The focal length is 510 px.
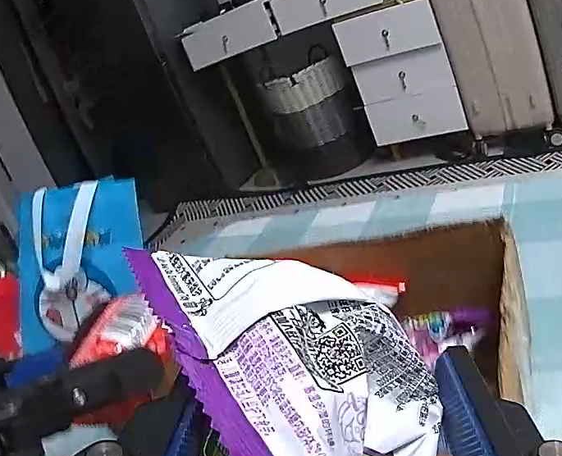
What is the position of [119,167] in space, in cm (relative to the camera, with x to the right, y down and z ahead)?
(-87.3, -32.3, 260.6)

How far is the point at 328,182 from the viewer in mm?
2070

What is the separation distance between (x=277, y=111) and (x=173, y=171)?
0.645 meters

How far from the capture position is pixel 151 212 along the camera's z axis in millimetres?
2601

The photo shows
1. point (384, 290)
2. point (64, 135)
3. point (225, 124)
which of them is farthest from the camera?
point (64, 135)

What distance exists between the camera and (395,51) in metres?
1.685

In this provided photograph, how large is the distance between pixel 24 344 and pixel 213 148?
159.6 cm

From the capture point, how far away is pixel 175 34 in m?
2.092

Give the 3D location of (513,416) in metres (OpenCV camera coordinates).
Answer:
(0.046, 0.038, 0.088)

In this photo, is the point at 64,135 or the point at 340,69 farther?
the point at 64,135

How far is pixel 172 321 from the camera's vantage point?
108 mm

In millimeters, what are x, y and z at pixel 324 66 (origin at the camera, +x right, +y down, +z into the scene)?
(166, -645, 1930)

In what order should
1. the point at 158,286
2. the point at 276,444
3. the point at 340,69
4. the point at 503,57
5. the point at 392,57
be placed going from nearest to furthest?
1. the point at 276,444
2. the point at 158,286
3. the point at 503,57
4. the point at 392,57
5. the point at 340,69

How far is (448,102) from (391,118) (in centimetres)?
23.7

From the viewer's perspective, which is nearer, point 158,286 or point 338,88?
point 158,286

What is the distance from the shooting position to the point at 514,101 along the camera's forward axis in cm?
156.8

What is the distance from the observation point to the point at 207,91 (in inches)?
86.32

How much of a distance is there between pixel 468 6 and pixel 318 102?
0.717 m

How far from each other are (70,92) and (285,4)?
138.0 centimetres

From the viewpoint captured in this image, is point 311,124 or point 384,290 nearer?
point 384,290

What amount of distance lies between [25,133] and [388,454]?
10.984 ft

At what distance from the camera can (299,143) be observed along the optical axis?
208.0 centimetres

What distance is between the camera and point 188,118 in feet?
7.089
